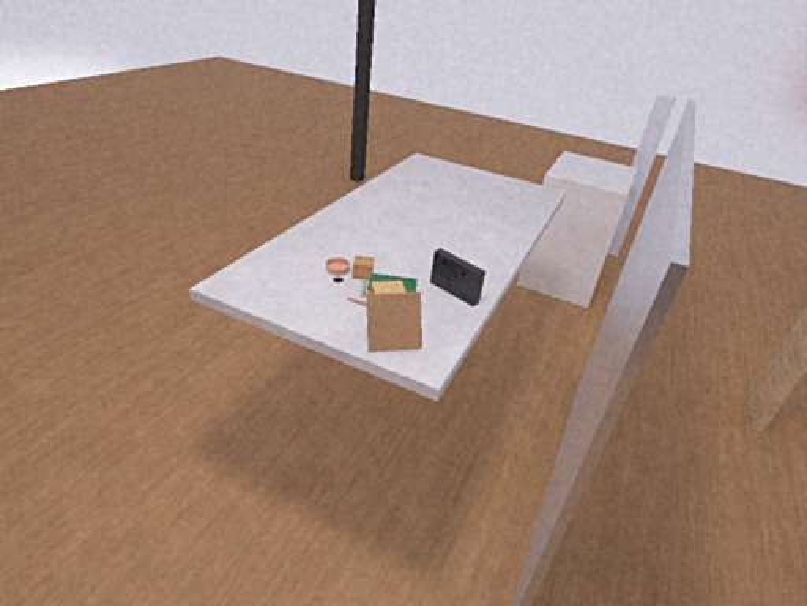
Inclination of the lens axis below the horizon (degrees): 34
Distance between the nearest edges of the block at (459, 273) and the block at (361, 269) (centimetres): 12.9
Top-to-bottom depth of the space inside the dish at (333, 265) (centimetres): 1.3
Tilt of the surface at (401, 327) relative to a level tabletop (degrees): 59
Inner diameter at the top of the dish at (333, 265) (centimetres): 5.2
